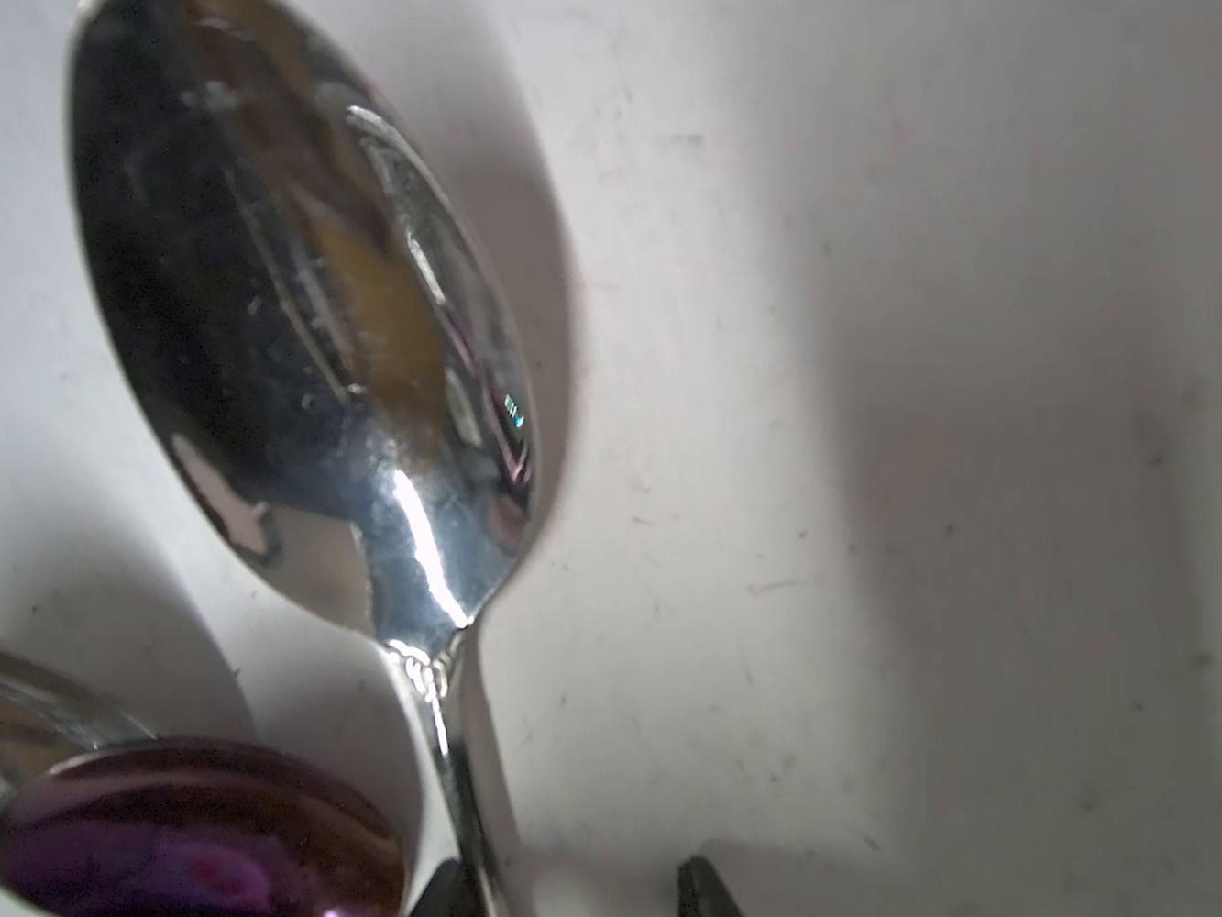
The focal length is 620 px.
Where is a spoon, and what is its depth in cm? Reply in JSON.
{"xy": [291, 278], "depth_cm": 6.6}
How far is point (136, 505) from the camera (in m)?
0.08
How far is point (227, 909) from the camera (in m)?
0.07
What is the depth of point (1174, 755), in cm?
9.0
